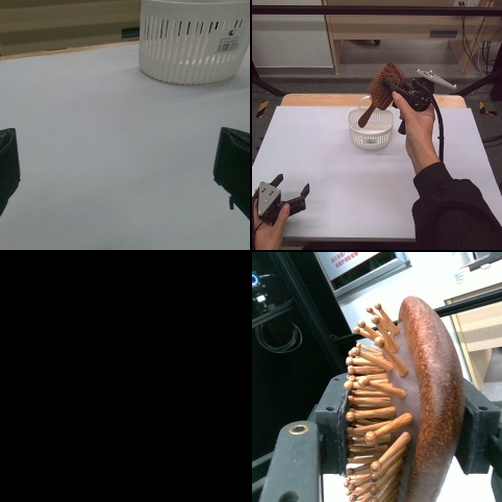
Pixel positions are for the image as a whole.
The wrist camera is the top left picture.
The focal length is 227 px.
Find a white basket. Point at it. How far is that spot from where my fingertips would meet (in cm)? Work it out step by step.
Where the fingertips would meet: at (111, 140), depth ≈ 11.4 cm
White basket: at (197, 44), depth ≈ 27.1 cm
Ahead = object depth - fingertip depth = 27.1 - 11.4 = 15.7 cm
Right of the fingertips ≈ 11.7 cm
Down from the fingertips ≈ -10.5 cm
Distance = sqrt(ahead^2 + right^2 + down^2) = sqrt(15.7^2 + 11.7^2 + (-10.5)^2) = 22.2 cm
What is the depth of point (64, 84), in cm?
32.0
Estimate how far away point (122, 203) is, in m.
0.158
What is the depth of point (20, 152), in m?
0.205
